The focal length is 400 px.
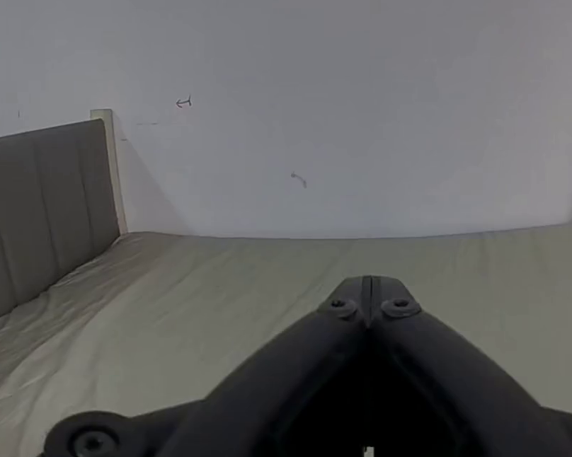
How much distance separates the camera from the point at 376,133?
1.031 meters

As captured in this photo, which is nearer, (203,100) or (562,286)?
(562,286)

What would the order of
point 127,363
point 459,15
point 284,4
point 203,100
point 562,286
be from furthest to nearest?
point 203,100
point 284,4
point 459,15
point 562,286
point 127,363

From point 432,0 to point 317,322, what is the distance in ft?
3.439

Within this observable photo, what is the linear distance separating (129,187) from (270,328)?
0.751 metres

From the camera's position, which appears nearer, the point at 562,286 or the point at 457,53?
the point at 562,286

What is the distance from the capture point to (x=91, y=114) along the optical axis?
1.163 metres

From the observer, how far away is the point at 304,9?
949 mm

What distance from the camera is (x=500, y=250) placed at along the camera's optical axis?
0.921 meters

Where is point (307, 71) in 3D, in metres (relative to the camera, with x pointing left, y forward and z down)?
(-0.050, 1.008, -0.415)

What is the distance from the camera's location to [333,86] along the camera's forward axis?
1.009 metres

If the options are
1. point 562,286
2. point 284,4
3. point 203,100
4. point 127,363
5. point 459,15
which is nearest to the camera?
point 127,363

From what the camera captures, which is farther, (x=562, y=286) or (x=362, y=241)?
(x=362, y=241)

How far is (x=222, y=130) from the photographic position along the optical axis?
1119mm

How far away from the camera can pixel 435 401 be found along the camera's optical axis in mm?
71

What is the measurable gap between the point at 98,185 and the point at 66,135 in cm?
19.1

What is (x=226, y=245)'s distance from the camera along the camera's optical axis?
1146 mm

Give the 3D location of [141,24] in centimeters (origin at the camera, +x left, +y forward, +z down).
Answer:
(46.0, 105.9, -57.1)

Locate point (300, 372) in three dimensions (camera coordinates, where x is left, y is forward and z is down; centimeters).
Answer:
(-0.2, 7.8, 2.9)

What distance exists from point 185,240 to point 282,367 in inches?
45.51

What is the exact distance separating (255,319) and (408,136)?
2.020ft

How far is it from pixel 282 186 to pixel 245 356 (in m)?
0.577

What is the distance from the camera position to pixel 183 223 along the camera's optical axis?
1253 mm
